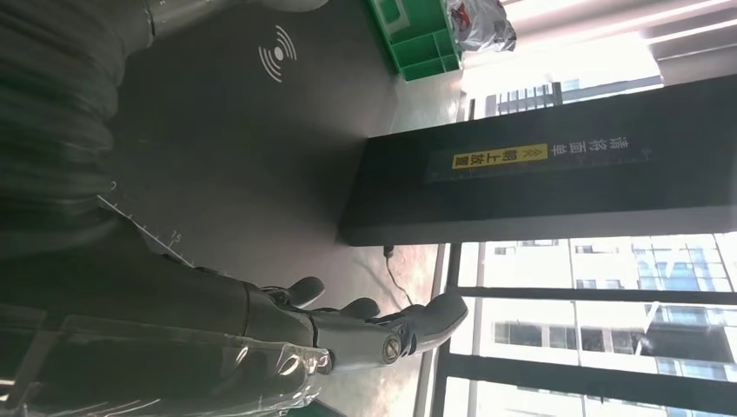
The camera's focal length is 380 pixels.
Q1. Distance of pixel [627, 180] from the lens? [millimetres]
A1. 298 millimetres

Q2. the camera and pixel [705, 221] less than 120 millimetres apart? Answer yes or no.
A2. no

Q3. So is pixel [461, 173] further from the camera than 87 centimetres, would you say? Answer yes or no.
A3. no

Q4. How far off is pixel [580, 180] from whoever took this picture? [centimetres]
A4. 31.5 centimetres

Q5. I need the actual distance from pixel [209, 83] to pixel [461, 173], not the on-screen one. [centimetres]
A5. 23.7 centimetres

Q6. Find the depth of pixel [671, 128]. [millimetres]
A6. 312 millimetres

